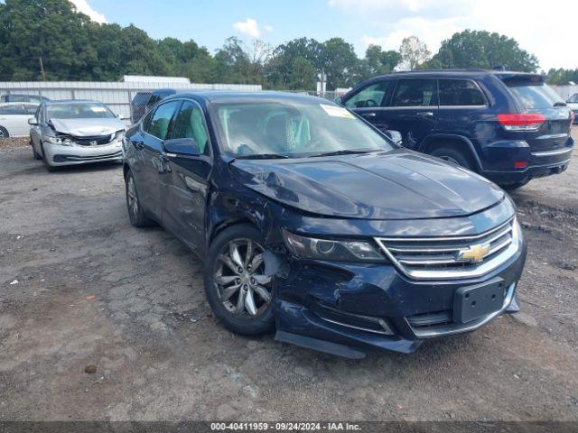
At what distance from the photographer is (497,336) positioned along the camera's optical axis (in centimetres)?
316

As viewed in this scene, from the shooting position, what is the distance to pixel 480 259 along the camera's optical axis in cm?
257

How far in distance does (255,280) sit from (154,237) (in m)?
2.74

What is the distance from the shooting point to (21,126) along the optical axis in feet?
56.1

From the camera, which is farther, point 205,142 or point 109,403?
point 205,142

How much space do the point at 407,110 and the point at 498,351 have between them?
4.81 metres

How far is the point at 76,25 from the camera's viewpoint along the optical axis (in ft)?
192

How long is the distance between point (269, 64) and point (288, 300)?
213 feet

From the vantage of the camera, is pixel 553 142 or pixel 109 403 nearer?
pixel 109 403

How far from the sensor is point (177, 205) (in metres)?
4.08

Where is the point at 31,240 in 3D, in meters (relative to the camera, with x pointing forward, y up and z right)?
(5.40, -0.28, -3.02)

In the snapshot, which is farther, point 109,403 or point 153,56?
point 153,56

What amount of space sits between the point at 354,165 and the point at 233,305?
128 centimetres

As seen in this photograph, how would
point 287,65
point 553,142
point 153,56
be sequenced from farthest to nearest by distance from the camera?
1. point 287,65
2. point 153,56
3. point 553,142

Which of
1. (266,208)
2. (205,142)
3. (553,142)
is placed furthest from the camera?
(553,142)

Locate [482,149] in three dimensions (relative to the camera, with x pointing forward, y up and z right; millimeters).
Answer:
(6098, 888, 2558)

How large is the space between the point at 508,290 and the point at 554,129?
4312 mm

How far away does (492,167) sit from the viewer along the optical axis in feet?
19.8

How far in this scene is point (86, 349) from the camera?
120 inches

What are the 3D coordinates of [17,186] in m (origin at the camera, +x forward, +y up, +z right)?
(8.75, 0.57, -5.14)

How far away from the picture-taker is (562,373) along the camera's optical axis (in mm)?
2762

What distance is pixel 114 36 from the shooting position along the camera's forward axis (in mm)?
59969

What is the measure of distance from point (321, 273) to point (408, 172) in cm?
104
